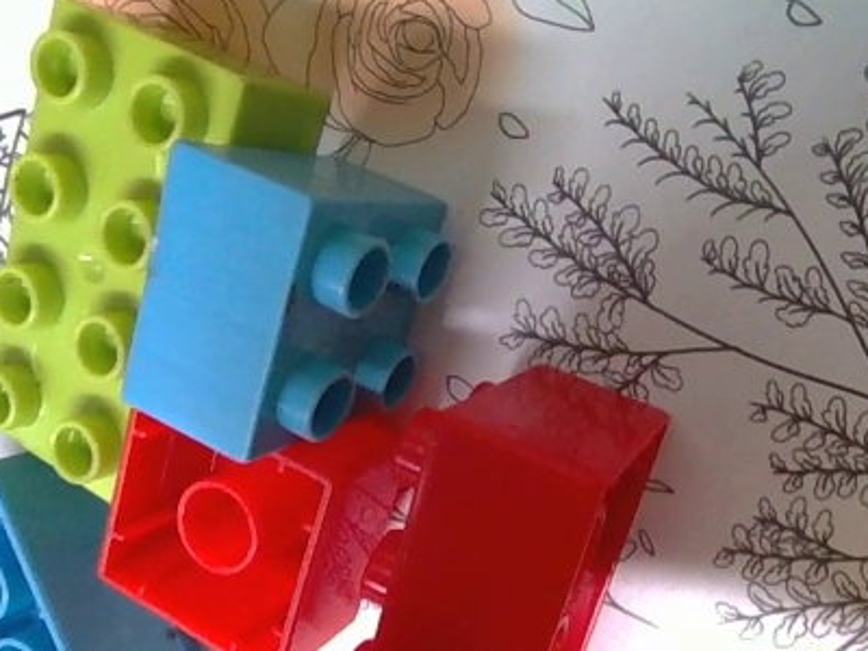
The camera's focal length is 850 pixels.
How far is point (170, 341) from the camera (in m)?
0.096
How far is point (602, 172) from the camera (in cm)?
10.8
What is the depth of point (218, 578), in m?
0.118
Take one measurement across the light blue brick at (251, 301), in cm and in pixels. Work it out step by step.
Actual span ≈ 3.4 cm
Edge pixels: (148, 280), (409, 335)
Apparent span = √((409 - 148)² + (335 - 280)²) = 267 px
